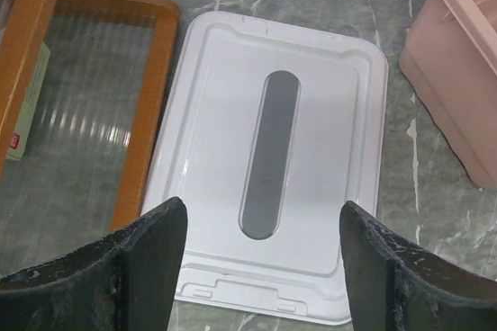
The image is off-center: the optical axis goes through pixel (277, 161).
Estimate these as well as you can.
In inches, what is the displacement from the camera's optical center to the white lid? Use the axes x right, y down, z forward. [-2.8, -0.7, 14.5]
